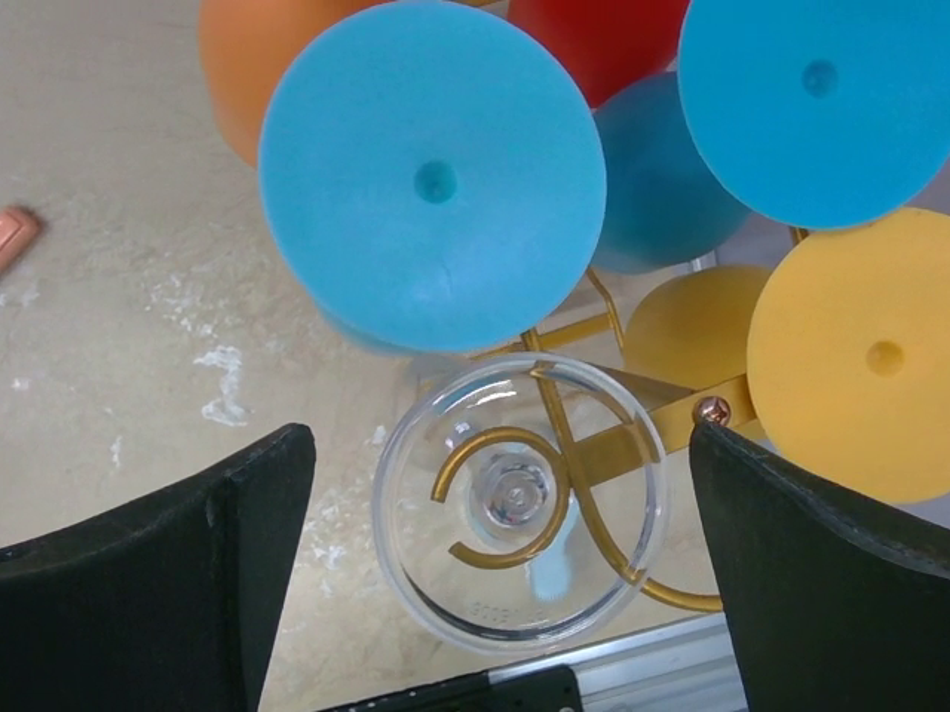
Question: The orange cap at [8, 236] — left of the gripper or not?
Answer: yes

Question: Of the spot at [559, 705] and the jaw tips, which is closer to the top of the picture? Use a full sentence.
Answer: The jaw tips are nearer the top of the picture than the spot at [559, 705].

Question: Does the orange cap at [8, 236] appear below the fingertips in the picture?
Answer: No.

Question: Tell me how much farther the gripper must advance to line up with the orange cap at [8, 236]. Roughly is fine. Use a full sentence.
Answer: Along the gripper's pointing direction, the orange cap at [8, 236] lies ahead of the fingertips by 25 cm.

